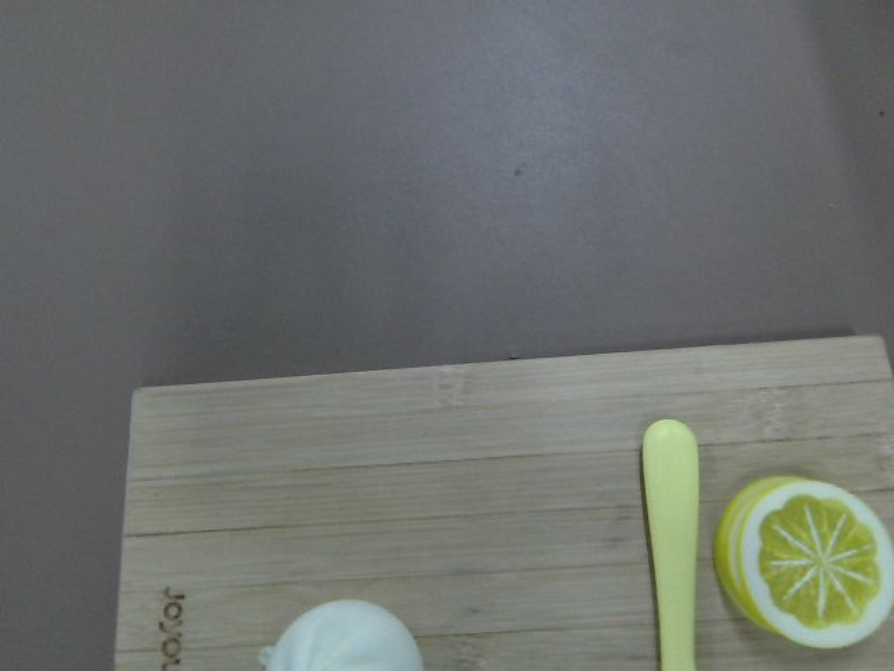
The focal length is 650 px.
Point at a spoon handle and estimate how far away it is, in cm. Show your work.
Pixel: (668, 441)
Edge pixels: (651, 545), (696, 545)
Apparent span = 696 − 651 = 45 px
Physical span ≈ 1.7 cm
Distance from the camera = focal length × physical span / apparent span = 650 × 1.7 / 45 = 24.6 cm
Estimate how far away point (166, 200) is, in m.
0.331
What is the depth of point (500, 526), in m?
0.267
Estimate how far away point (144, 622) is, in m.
0.265
